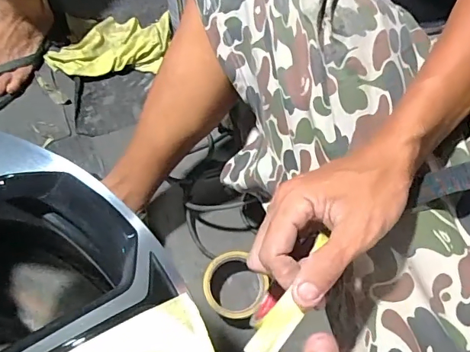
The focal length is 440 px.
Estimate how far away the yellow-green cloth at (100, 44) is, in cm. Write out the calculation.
Opposite edges: (45, 54), (169, 42)
Physical span ≈ 23.5 cm
Span in pixels = √((169 - 45)² + (54 - 42)²) = 125 px
Depth = focal length · physical span / span in pixels = 440 · 23.5 / 125 = 82.7 cm
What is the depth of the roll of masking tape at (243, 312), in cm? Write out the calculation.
Opposite edges: (235, 250), (235, 319)
Physical span ≈ 10.2 cm
Span in pixels = 319 - 250 = 69 px
Depth = focal length · physical span / span in pixels = 440 · 10.2 / 69 = 65.0 cm
